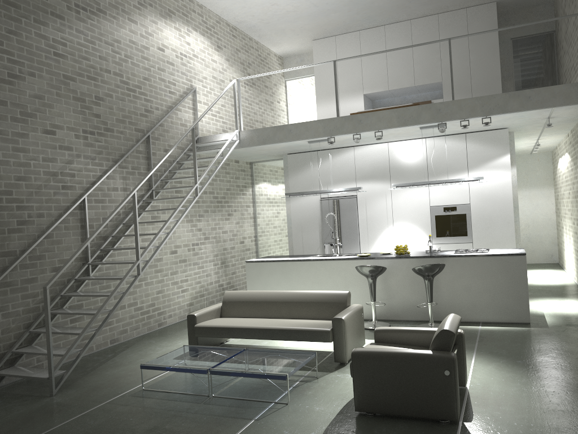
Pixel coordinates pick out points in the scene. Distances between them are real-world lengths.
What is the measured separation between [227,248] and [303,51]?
19.5 ft

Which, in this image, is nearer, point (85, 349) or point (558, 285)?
point (85, 349)

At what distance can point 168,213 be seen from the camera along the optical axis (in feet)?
28.0

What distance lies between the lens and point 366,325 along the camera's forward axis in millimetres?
7259

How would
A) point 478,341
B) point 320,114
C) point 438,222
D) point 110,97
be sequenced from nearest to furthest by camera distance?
1. point 478,341
2. point 110,97
3. point 438,222
4. point 320,114

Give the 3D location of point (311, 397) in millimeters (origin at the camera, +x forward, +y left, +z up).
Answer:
(4638, -212, -1671)

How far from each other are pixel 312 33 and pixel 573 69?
18.7ft

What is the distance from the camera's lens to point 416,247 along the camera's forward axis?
9.37m

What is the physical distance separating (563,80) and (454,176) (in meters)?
3.43

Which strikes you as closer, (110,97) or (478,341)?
(478,341)

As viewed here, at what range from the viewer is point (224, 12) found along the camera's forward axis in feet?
34.1

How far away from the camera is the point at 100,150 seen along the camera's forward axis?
7.18 metres

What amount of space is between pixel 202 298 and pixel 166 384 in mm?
4088

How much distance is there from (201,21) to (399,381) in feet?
27.1

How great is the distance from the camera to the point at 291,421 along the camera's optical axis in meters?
4.13

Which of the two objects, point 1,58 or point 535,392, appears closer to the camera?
point 535,392

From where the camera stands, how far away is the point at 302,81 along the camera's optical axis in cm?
1340

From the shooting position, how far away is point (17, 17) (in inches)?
239

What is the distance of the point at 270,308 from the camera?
6558mm

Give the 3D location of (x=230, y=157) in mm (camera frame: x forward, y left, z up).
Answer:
(10465, 1233, 1233)

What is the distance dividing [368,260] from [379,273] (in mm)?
610

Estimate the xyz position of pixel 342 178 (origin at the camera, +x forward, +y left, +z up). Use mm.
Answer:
(9907, -1056, 754)

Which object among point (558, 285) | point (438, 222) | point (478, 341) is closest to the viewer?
point (478, 341)
